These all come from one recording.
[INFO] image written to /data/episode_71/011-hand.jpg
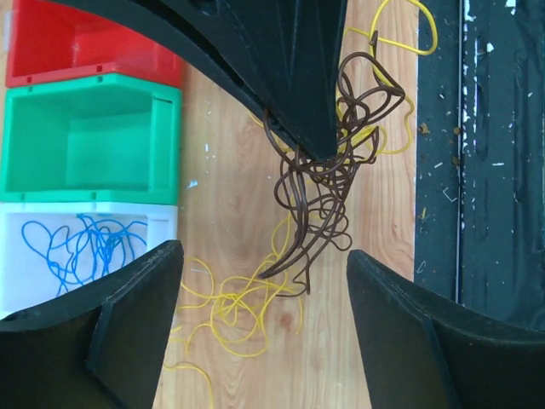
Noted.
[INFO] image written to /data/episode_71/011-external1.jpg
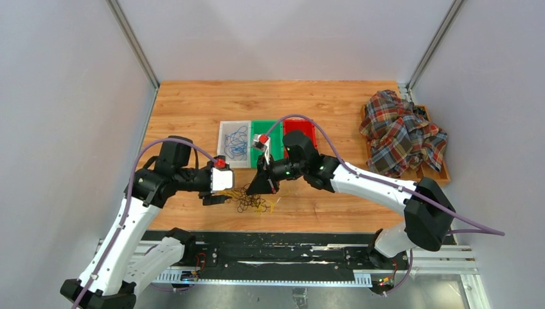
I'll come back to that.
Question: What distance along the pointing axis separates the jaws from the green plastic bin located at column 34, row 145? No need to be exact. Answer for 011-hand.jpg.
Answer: Close to 9in.

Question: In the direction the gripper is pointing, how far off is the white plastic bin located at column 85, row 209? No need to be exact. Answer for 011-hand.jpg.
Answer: 5in.

